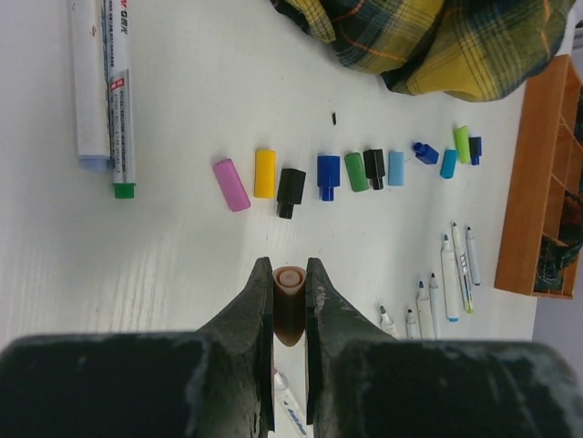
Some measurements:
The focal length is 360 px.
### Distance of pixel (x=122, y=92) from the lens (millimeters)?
Around 164 mm.

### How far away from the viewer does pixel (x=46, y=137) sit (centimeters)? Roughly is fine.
That's 15 cm.

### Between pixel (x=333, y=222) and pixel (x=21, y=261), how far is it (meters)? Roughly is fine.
Just about 0.20 m.

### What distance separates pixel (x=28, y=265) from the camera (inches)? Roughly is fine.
Approximately 6 in.

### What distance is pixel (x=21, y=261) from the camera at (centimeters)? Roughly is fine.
It's roughly 15 cm from the lens.

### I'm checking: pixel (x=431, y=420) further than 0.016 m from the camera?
yes

